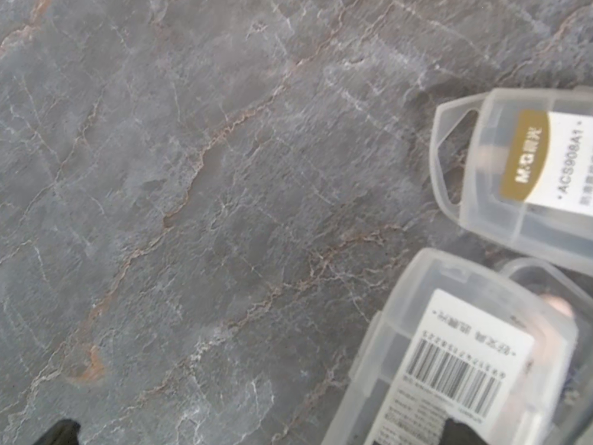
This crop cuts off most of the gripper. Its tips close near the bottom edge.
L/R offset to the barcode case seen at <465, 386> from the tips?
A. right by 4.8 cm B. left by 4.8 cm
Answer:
A
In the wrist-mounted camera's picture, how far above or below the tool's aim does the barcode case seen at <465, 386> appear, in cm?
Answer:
up by 1.1 cm
